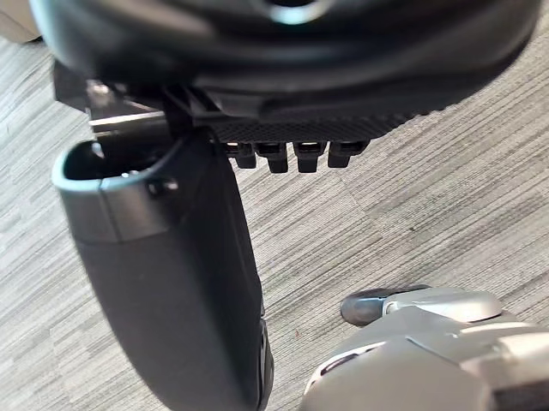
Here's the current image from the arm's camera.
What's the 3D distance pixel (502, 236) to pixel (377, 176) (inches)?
~10.7in
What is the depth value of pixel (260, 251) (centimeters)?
~64.8cm
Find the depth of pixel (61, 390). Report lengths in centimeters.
~74.6cm
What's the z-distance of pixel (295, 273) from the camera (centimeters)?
~61.8cm
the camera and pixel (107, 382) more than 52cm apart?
Yes
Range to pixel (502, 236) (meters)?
~0.520m
